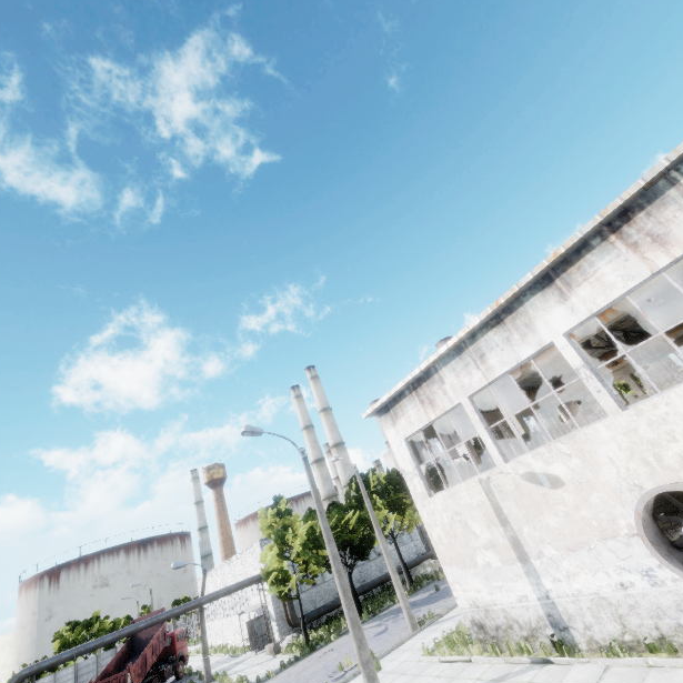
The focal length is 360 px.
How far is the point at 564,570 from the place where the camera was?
1094cm

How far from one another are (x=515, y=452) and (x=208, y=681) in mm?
27733

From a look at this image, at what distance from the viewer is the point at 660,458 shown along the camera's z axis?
9.17 meters

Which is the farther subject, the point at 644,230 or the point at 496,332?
the point at 496,332

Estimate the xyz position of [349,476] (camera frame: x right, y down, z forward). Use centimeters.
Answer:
(118, 2060, 5365)

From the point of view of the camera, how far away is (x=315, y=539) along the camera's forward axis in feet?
91.3

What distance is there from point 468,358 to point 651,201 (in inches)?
272

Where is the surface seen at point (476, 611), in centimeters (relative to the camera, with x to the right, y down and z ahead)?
(509, 1016, 1334)

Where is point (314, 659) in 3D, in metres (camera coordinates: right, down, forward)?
(-1.59, 19.00, 21.12)

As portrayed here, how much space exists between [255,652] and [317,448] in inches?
1330

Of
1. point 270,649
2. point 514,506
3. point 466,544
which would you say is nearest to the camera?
point 514,506

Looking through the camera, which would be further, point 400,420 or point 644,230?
point 400,420

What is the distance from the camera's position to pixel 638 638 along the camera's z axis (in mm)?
9500

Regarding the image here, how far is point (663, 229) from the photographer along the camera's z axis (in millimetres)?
9160

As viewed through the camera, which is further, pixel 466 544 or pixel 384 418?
pixel 384 418

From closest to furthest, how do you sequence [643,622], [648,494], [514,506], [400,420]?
[648,494] < [643,622] < [514,506] < [400,420]

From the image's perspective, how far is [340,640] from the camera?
75.6 ft

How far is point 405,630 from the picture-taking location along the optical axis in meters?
19.5

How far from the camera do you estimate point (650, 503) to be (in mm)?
9264

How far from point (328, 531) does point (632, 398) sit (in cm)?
2979

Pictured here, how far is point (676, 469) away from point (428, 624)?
51.6ft

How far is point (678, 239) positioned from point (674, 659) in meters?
10.1

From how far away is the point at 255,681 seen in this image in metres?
20.9
